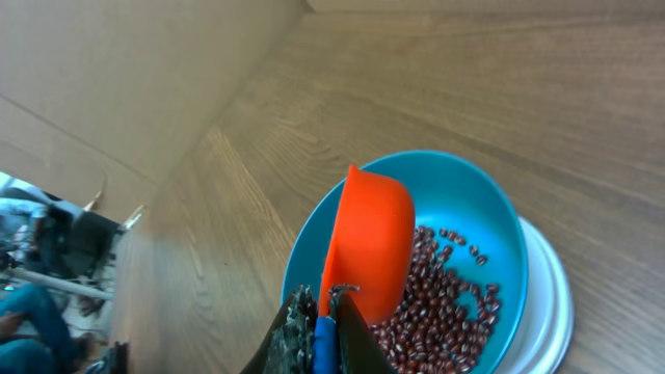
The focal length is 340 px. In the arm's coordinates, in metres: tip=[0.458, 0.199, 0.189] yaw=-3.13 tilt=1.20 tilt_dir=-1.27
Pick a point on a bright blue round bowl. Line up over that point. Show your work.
Bright blue round bowl: pixel (462, 204)
Going straight down, the gripper lands: below the picture
Error right in the picture ≈ 0.016 m
Error up in the picture ≈ 0.111 m
Picture right, in the arm's axes = (cos(yaw), sin(yaw)) = (cos(-3.13), sin(-3.13)) = (-1.000, -0.012)
Picture up, in the arm's axes = (-sin(yaw), cos(yaw)) = (0.012, -1.000)
Move = error right * picture right + error up * picture up = 0.016 * (-1.000, -0.012) + 0.111 * (0.012, -1.000) = (-0.015, -0.111) m
Target = tip + move = (0.458, 0.199) + (-0.015, -0.111) = (0.443, 0.088) m
Distance to move = sqrt((-0.015)^2 + (-0.111)^2) = 0.112 m
Already lined up (within 0.02 m)? 0.112 >= 0.02, so no
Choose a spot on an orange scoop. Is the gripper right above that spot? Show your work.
Orange scoop: pixel (368, 260)
Going straight down, the gripper lands: below the picture
Error right in the picture ≈ 0.005 m
Error up in the picture ≈ 0.020 m
Picture right, in the arm's axes = (cos(yaw), sin(yaw)) = (cos(-3.13), sin(-3.13)) = (-1.000, -0.012)
Picture up, in the arm's axes = (-sin(yaw), cos(yaw)) = (0.012, -1.000)
Move = error right * picture right + error up * picture up = 0.005 * (-1.000, -0.012) + 0.020 * (0.012, -1.000) = (-0.005, -0.020) m
Target = tip + move = (0.458, 0.199) + (-0.005, -0.020) = (0.453, 0.179) m
Distance to move = sqrt((-0.005)^2 + (-0.020)^2) = 0.021 m
Lined up (within 0.02 m)? 0.021 >= 0.02, so no
